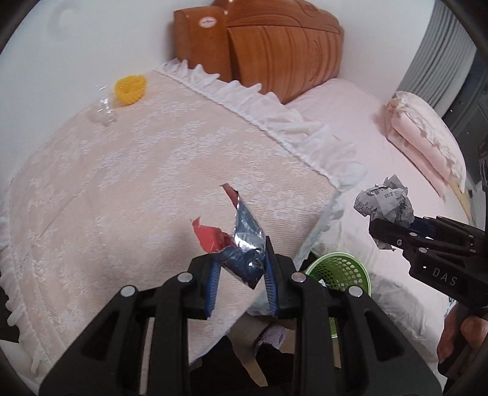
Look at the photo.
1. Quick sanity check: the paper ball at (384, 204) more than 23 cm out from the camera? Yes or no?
no
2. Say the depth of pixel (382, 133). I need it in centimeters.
Its depth is about 90.2 cm.
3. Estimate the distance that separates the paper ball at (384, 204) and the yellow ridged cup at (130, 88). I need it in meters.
Around 0.484 m.
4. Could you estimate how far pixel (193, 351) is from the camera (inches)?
About 5.7 in from the camera.
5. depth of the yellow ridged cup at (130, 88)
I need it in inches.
Maybe 12.3 in.
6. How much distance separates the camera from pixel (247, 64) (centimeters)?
50.1 cm, roughly.
